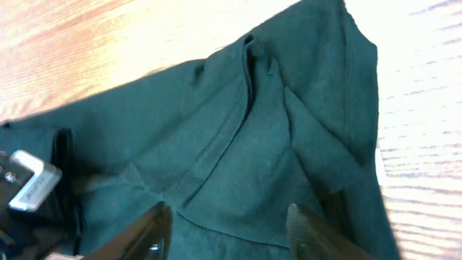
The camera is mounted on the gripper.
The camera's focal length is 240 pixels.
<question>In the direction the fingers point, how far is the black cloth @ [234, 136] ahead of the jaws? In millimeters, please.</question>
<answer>The black cloth @ [234, 136] is 98 millimeters ahead.</answer>
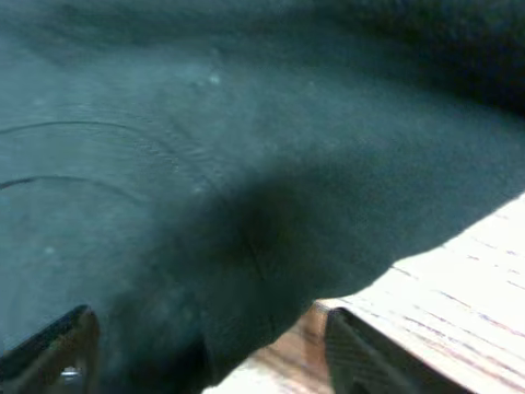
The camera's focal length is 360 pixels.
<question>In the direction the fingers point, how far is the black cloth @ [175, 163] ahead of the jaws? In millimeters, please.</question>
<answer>The black cloth @ [175, 163] is 50 millimeters ahead.</answer>
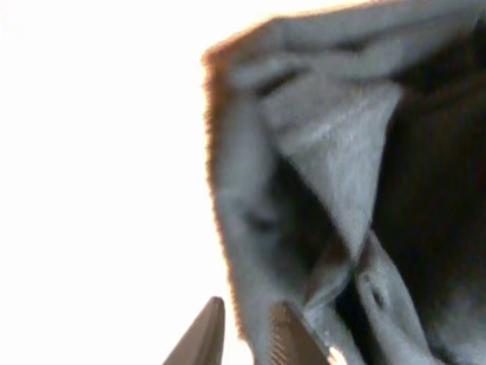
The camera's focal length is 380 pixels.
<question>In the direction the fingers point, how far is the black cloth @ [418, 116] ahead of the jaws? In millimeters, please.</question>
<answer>The black cloth @ [418, 116] is 97 millimeters ahead.</answer>
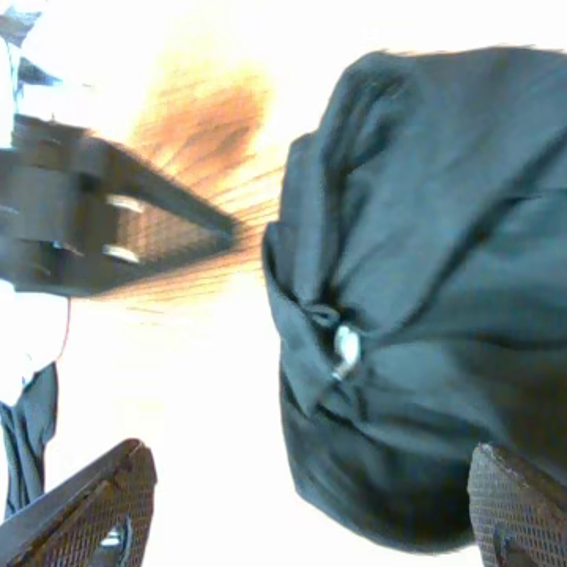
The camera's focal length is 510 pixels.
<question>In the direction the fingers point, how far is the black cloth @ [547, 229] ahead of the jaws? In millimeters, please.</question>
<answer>The black cloth @ [547, 229] is 156 millimeters ahead.</answer>
